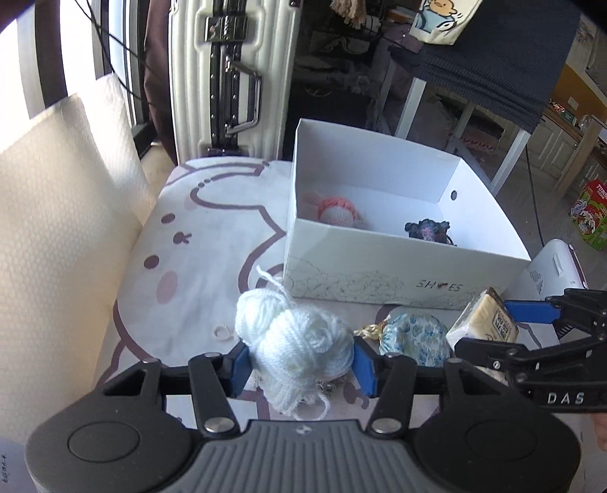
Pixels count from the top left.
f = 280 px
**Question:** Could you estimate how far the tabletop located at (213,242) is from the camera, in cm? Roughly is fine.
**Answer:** 37

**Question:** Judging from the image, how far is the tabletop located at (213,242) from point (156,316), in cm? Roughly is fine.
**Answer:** 13

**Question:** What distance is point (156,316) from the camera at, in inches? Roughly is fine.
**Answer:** 12

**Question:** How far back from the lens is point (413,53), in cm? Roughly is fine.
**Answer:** 47

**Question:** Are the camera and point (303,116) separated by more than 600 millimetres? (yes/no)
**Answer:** Yes.

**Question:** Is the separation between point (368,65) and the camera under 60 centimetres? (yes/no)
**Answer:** No.

